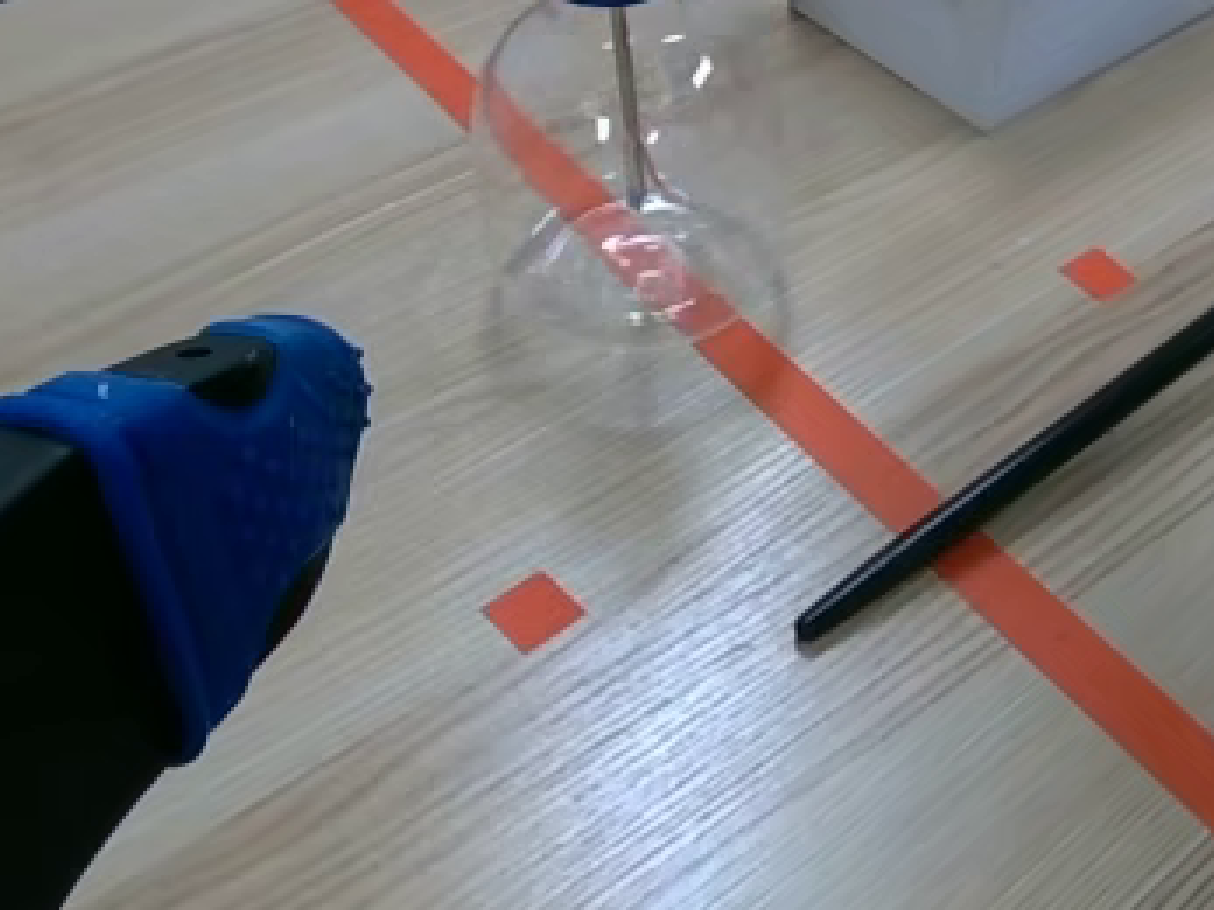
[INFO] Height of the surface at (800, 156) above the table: 0 centimeters
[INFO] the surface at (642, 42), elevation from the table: 10 centimeters
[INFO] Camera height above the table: 30 centimeters
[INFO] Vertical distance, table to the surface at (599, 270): 3 centimeters
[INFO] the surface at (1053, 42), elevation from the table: 3 centimeters
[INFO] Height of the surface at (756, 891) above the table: 0 centimeters
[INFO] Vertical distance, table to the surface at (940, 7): 4 centimeters
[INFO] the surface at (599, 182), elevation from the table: 6 centimeters
